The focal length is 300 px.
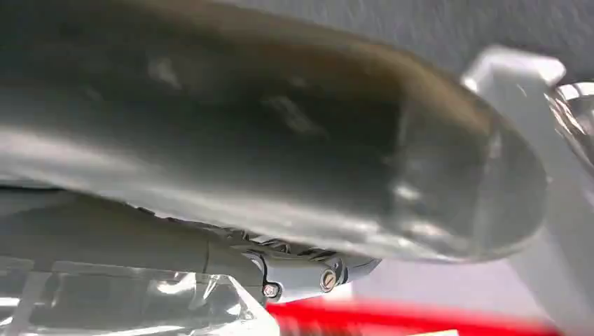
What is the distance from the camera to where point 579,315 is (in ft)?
2.055

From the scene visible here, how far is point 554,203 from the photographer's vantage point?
78.3cm

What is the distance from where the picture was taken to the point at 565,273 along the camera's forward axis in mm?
659

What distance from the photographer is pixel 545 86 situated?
114.3 centimetres

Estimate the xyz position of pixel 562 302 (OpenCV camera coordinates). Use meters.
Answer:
(0.584, 0.291, 0.661)

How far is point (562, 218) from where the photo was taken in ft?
2.467

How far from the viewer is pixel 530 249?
0.747 m

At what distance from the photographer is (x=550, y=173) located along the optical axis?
86.1 centimetres

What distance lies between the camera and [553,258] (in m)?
0.688

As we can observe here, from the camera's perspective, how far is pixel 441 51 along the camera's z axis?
40.49 inches
